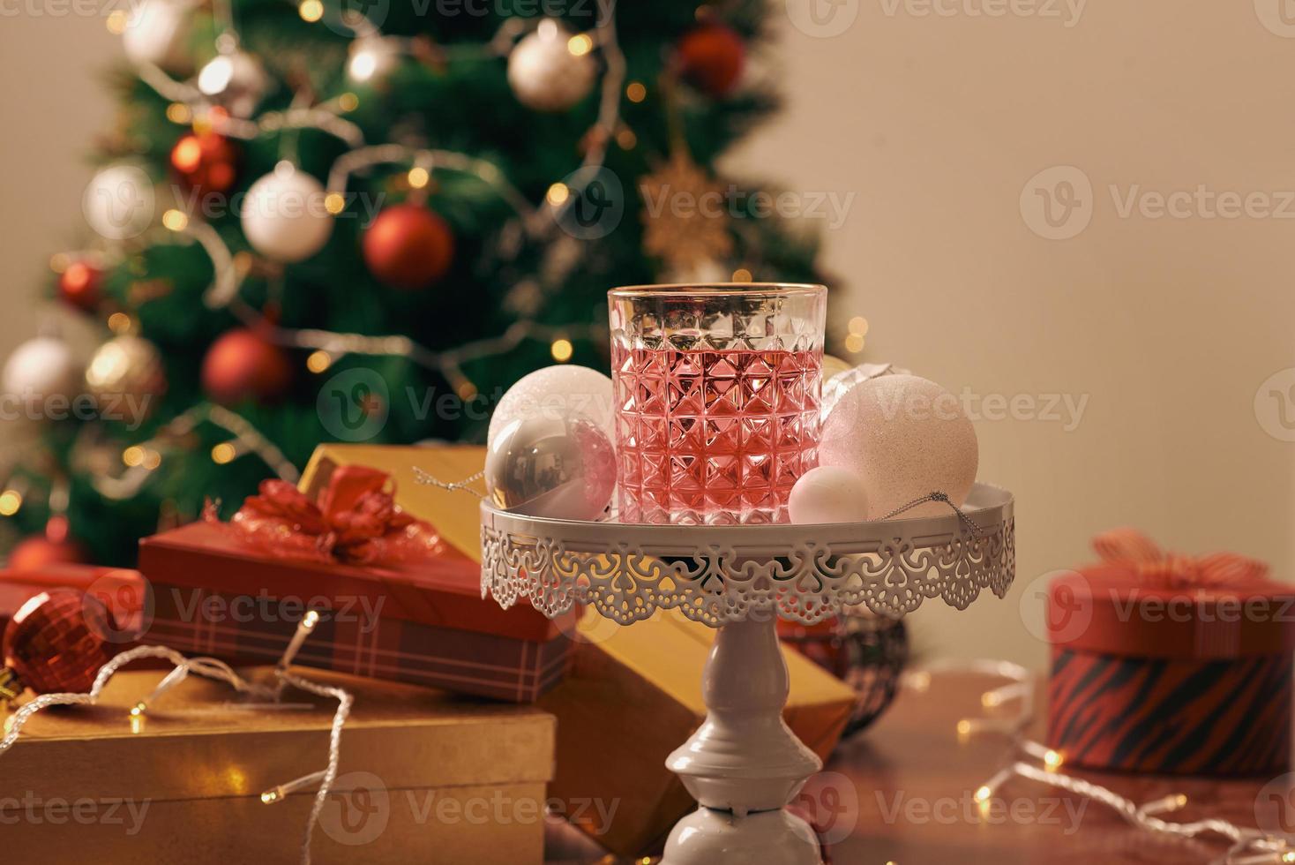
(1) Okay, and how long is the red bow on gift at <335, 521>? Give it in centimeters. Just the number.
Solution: 10.7
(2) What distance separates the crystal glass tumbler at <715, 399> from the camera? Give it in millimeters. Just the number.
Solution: 814
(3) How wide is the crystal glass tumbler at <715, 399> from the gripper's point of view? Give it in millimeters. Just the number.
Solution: 83
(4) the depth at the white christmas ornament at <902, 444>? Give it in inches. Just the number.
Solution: 31.8
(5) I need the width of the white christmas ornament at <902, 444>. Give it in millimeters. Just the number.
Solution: 61
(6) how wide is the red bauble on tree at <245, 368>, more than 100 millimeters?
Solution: No
